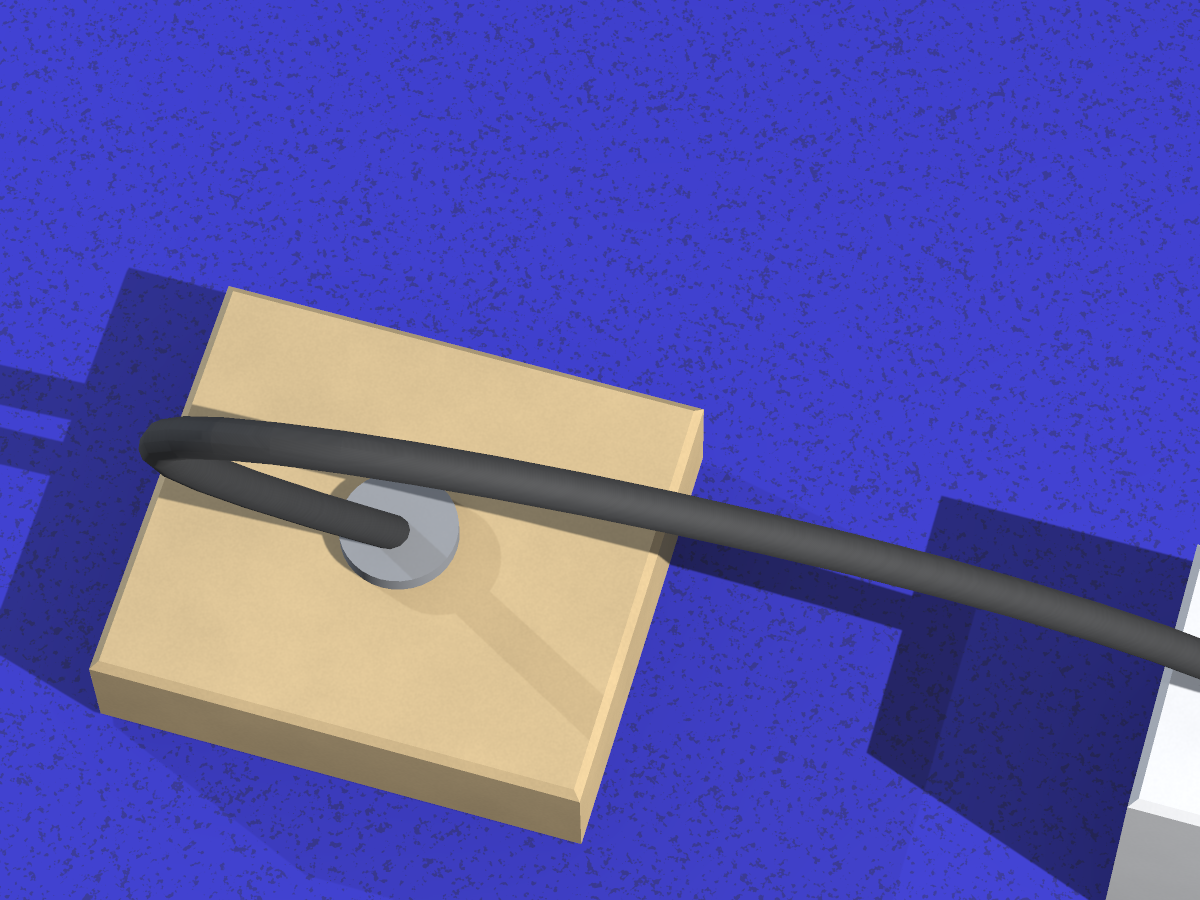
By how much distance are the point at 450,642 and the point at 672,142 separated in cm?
16.7

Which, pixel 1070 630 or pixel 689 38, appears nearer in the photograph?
pixel 1070 630

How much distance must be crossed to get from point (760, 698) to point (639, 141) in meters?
0.159

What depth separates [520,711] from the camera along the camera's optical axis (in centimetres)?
120.5

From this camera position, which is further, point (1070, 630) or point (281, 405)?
point (281, 405)

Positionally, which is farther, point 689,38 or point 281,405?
point 689,38

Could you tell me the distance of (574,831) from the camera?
1.216 meters

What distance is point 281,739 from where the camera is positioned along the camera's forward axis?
1.218 metres

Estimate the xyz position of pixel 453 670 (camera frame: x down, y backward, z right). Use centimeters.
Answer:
(5.3, -120.9, -3.5)

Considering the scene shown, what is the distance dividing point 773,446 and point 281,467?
0.127m

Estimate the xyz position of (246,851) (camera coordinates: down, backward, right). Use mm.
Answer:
(98, -1224, -86)

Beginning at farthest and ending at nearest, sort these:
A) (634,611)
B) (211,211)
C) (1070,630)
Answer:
1. (211,211)
2. (634,611)
3. (1070,630)

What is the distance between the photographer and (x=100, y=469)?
126.8cm

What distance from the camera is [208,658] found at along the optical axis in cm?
121.1

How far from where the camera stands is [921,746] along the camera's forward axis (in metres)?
1.234

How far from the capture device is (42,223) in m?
1.298

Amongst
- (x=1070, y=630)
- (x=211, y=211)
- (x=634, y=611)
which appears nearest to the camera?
(x=1070, y=630)

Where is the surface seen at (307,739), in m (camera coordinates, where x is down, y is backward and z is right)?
(0.070, -1.212, -0.070)

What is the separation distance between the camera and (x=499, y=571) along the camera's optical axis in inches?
48.05

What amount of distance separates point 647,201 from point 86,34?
155mm

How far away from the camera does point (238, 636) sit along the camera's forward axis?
1.214 meters

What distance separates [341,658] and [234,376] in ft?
0.265

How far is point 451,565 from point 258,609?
48 millimetres
